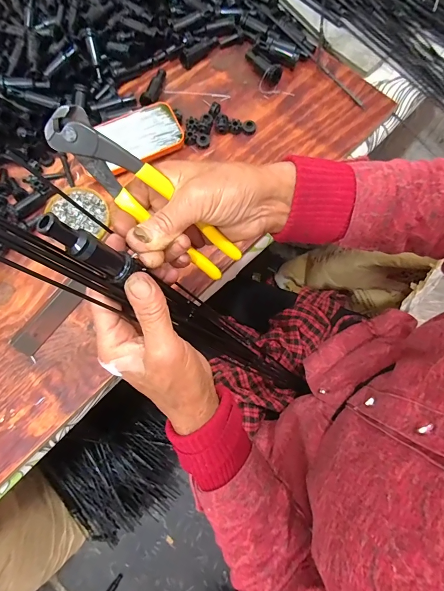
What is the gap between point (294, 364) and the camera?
21.40 inches

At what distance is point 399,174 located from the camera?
0.952ft

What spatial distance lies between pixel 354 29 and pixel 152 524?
1.274 m

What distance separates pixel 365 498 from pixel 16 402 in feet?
1.250

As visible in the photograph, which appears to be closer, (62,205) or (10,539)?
(62,205)

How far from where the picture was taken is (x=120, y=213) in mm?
256

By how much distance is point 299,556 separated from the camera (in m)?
0.286

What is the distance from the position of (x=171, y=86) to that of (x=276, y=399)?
0.506 metres

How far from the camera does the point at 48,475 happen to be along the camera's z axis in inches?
36.64

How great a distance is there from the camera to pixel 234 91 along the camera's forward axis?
0.517 meters

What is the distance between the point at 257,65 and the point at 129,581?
4.340ft

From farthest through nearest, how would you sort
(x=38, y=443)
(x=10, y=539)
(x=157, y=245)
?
(x=10, y=539)
(x=38, y=443)
(x=157, y=245)

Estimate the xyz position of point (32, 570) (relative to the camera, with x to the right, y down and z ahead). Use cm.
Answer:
(-47.4, 68.9, 82.8)

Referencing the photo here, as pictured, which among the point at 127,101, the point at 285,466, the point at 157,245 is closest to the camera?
the point at 157,245

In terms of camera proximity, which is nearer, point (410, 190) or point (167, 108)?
point (410, 190)

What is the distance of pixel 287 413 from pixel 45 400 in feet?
1.028

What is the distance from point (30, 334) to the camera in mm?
405

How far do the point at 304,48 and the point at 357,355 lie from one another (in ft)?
1.521

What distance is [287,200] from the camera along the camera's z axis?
0.270 metres

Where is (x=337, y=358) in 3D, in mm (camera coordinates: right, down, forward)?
(175, 96, 511)

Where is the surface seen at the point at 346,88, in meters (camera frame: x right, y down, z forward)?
(0.185, -0.308, 0.512)

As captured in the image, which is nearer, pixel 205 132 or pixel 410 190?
pixel 410 190

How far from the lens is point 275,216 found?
27.5 centimetres
